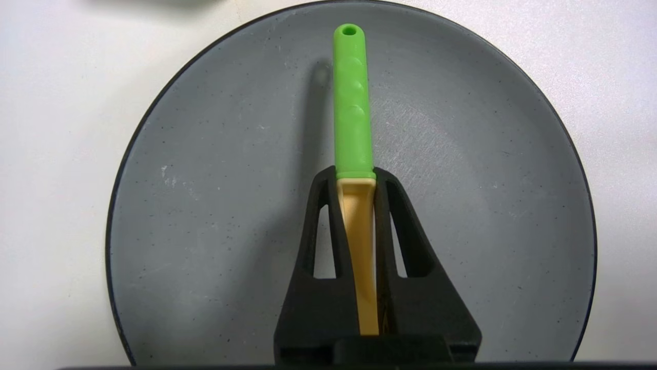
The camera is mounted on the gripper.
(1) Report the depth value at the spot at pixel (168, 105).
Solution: 15.3 centimetres
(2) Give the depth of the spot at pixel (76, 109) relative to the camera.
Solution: 16.4 centimetres
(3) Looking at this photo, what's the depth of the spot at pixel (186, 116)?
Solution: 15.8 centimetres
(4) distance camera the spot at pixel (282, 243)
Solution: 16.7 centimetres
